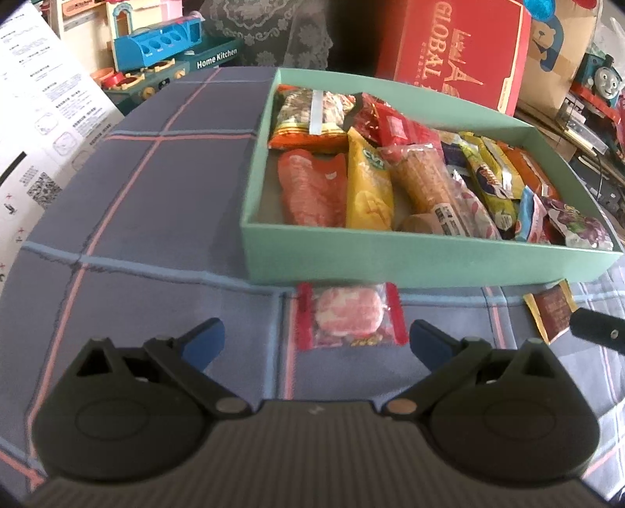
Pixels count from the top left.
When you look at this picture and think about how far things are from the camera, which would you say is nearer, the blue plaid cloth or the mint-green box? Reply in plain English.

Between the blue plaid cloth and the mint-green box, the one more in the foreground is the mint-green box.

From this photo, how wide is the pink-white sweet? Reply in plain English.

The pink-white sweet is roughly 2.9 cm across.

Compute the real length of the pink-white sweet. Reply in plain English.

At its longest, the pink-white sweet measures roughly 4.2 cm.

